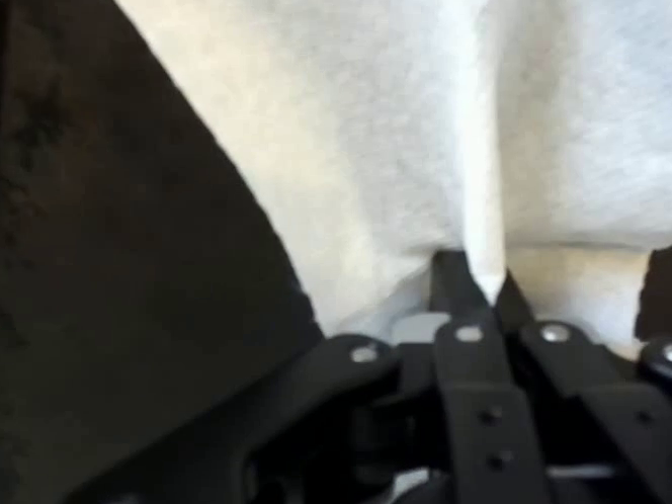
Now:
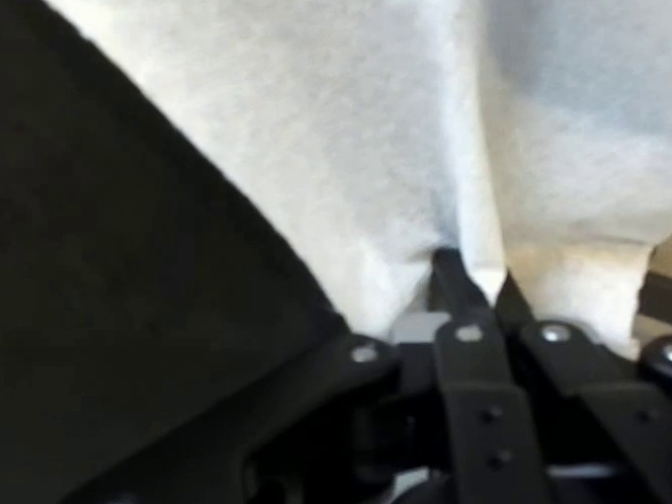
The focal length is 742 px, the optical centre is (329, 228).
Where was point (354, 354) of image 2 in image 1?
on the gripper
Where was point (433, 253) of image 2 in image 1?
moved
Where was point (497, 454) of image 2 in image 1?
on the gripper
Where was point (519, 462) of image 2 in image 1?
on the gripper
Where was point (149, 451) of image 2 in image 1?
on the gripper
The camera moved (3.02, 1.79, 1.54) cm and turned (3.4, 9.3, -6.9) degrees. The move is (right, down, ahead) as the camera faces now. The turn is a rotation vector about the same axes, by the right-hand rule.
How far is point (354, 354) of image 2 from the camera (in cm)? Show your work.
Match in image 1: it moves with the camera, so can't triangulate
Depth ≈ 11.9 cm
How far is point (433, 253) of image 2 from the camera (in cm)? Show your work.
Match in image 1: it moved, so can't triangulate
Depth ≈ 15.6 cm
